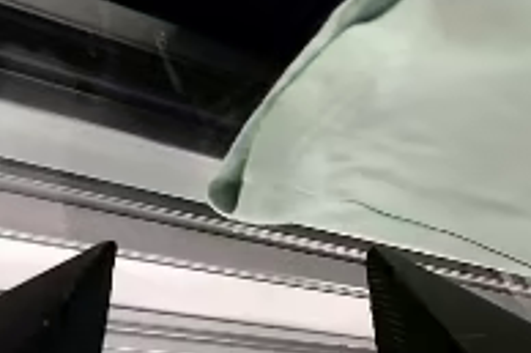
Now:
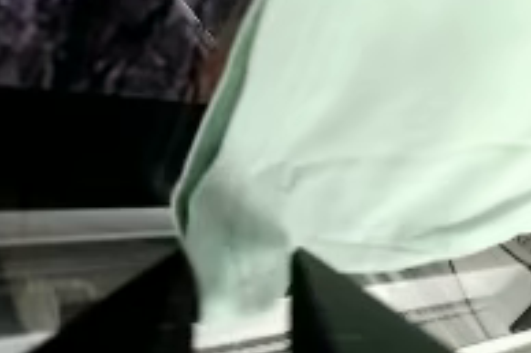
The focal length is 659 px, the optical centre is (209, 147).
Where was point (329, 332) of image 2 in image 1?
on the gripper
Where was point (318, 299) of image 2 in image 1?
on the gripper
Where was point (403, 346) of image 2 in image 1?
on the gripper
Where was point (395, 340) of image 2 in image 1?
on the gripper
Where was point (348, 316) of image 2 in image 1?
on the gripper
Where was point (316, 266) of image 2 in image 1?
on the gripper
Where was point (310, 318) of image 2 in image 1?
on the gripper
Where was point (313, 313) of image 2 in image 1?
on the gripper
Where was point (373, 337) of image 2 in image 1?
on the gripper
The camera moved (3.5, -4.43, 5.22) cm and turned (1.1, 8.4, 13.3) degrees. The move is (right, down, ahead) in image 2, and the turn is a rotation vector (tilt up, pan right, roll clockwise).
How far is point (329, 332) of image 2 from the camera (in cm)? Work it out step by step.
Same point in image 1: it moves with the camera, so can't triangulate
Depth by eye ~ 12.9 cm
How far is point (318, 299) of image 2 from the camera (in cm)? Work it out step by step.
Same point in image 1: it moves with the camera, so can't triangulate
Depth by eye ~ 13.5 cm
